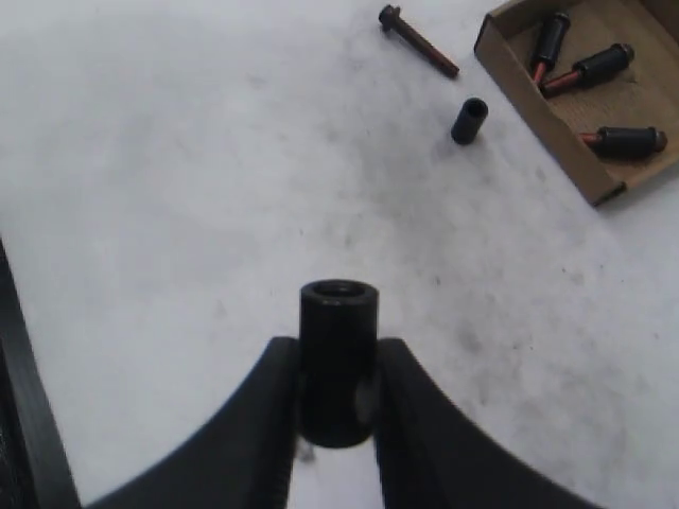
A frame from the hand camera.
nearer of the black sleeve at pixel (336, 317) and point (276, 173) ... black sleeve at pixel (336, 317)
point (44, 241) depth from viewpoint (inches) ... 13.9
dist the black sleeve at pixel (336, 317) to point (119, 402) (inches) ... 10.6
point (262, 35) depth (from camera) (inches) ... 16.0
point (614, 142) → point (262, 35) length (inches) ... 10.7
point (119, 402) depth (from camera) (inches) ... 12.8
